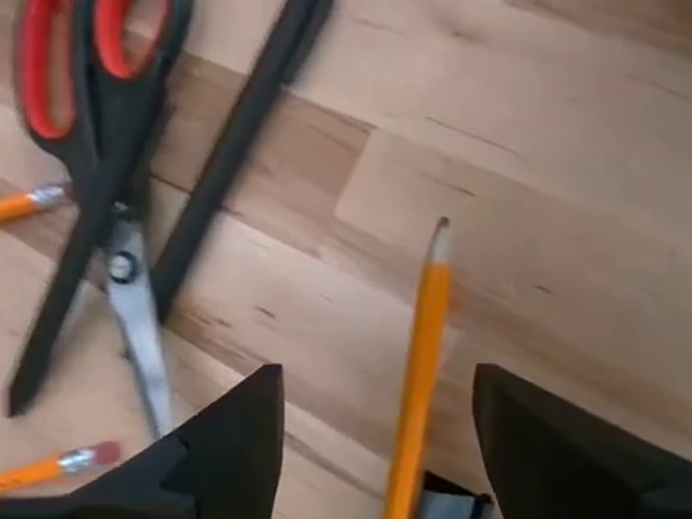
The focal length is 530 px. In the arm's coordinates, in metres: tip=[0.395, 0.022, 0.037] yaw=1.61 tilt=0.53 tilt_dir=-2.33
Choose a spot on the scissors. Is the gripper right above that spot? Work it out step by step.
Scissors: at (94, 98)
Going straight down, the gripper lands at: (425, 365)
Error right in the picture: about -0.108 m
Error up in the picture: about 0.084 m
Picture right, in the arm's axes = (cos(yaw), sin(yaw)) = (cos(1.61), sin(1.61)) = (-0.039, 0.999)
Picture up, in the arm's axes = (-sin(yaw), cos(yaw)) = (-0.999, -0.039)
Move = error right * picture right + error up * picture up = -0.108 * (-0.039, 0.999) + 0.084 * (-0.999, -0.039) = (-0.080, -0.111) m
New position = tip + move = (0.395, 0.022) + (-0.080, -0.111) = (0.315, -0.089) m
Distance to move = sqrt((-0.080)^2 + (-0.111)^2) = 0.137 m
Lined up (within 0.02 m)? 0.137 >= 0.02, so no
